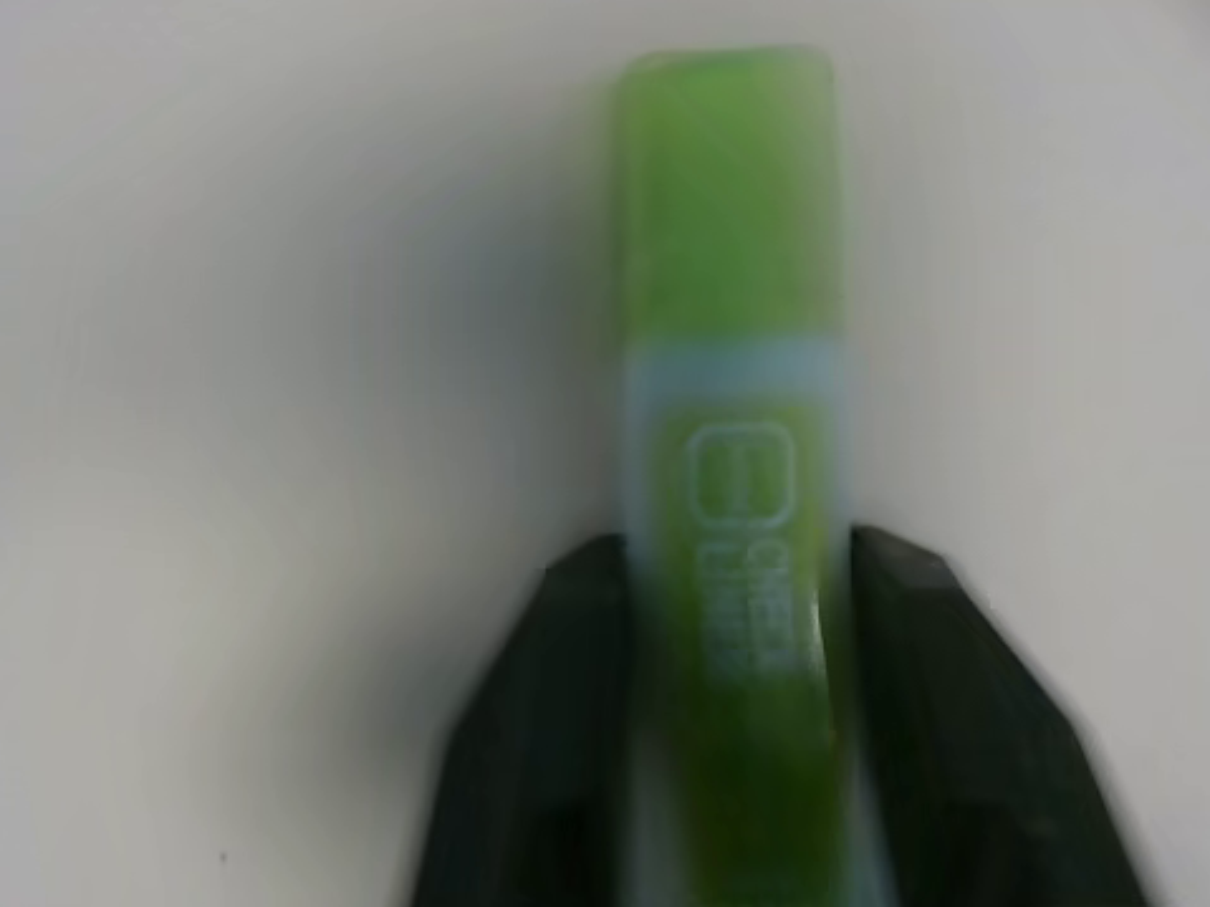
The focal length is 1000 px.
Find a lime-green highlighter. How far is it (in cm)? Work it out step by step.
Pixel: (731, 218)
Endpoints: (627, 506), (839, 502)
Span in pixels = sqrt((839 - 627)^2 + (506 - 502)^2) = 212 px
True span: about 2.3 cm
Depth = focal length * true span / span in pixels = 1000 * 2.3 / 212 = 10.8 cm
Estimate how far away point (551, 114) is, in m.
0.12
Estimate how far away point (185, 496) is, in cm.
12.2
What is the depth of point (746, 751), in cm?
10.5
